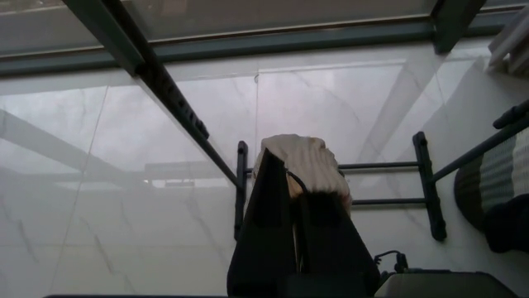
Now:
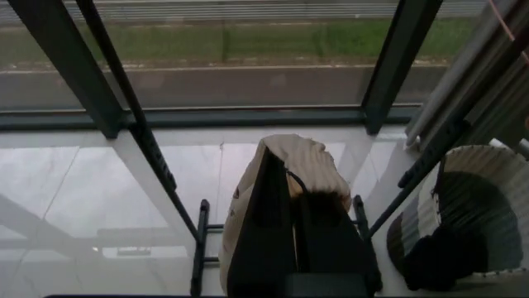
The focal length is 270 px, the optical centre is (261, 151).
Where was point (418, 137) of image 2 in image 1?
[508, 56]
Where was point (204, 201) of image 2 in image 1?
[241, 143]
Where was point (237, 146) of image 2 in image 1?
[274, 76]
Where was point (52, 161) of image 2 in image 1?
[84, 104]
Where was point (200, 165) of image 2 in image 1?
[234, 102]
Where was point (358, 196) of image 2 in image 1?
[421, 133]
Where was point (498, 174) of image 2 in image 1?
out of view
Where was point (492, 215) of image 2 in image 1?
out of view
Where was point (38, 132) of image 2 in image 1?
[65, 72]
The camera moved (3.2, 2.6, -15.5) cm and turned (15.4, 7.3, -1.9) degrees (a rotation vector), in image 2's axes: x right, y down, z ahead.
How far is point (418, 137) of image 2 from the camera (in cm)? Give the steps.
Match in image 1: (508, 56)
Lens distortion: small
With the camera's turn undone = (508, 56) rotated by (-15.4, -7.3, 1.9) degrees = (443, 144)
Shift in x = 443 - 418 = 25 px
Pixels from centre = 443 - 261 = 182 px
Depth = (focal length * move right - pixels from centre * move ahead) / shift = (270 * 3.2 - 182 * (-15.5)) / 25 = (864 - (-2821)) / 25 = 3685 / 25 = 147.4 cm
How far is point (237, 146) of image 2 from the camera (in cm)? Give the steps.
Match in image 1: (274, 76)
Lens distortion: small
With the camera's turn undone = (274, 76) rotated by (-15.4, -7.3, 1.9) degrees = (241, 150)
Shift in x = 241 - 237 = 4 px, too small to triangulate
Depth by eye ≈ 148.5 cm
